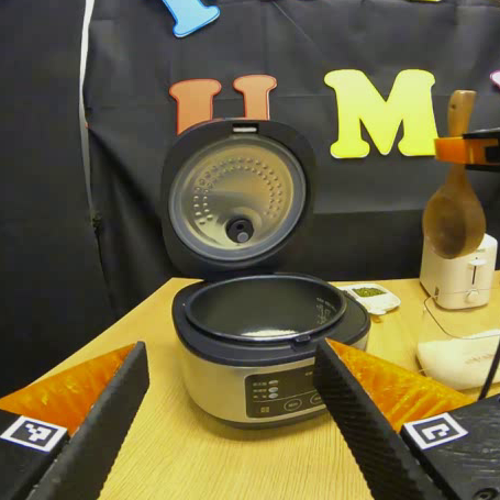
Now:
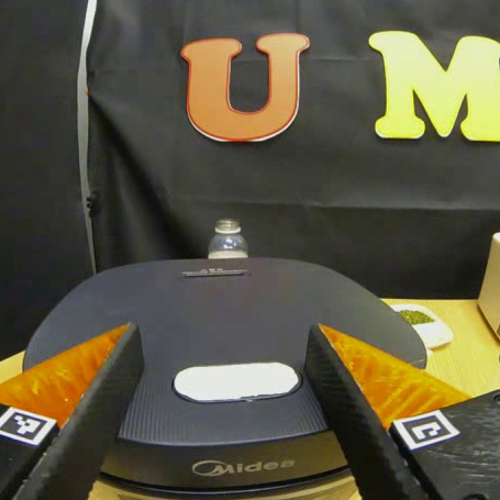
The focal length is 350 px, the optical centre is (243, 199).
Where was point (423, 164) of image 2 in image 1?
[370, 176]
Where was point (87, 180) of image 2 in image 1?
[93, 205]
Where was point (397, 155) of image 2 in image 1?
[348, 171]
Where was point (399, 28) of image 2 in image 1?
[349, 66]
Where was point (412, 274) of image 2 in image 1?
[366, 262]
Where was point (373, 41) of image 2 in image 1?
[327, 79]
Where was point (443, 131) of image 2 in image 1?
[384, 150]
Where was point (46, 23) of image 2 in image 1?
[46, 62]
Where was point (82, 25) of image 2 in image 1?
[78, 61]
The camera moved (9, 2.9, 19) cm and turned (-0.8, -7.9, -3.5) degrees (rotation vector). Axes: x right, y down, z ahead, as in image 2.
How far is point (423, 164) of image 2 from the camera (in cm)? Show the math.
Match in image 1: (370, 176)
Lens distortion: too large to triangulate
Estimated depth ≈ 65.7 cm
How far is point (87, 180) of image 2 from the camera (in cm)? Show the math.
Match in image 1: (93, 205)
Lens distortion: too large to triangulate
Estimated depth ≈ 86.1 cm
